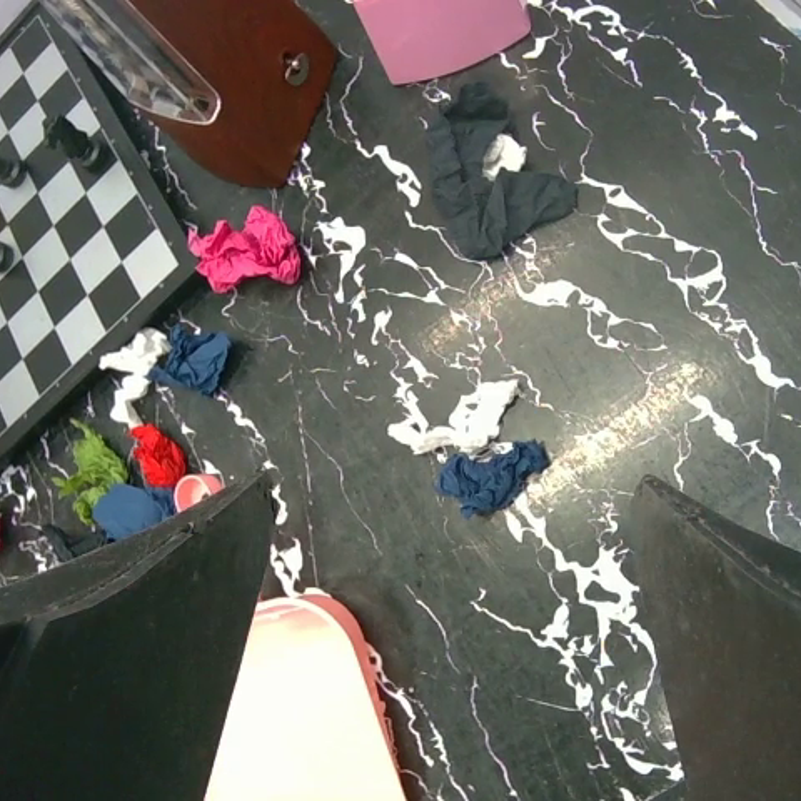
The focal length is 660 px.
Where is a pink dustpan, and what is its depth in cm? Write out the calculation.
Location: (426, 40)
Edge pixels: (372, 42), (514, 42)
Apparent span = 514 - 372 = 142 px
Physical span ≈ 8.4 cm
Distance = focal length · physical span / apparent span = 660 · 8.4 / 142 = 39.0 cm
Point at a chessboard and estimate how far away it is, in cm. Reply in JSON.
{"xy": [10, 341], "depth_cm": 47.4}
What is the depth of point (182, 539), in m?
0.103
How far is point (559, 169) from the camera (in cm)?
36.7
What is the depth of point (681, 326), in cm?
33.2
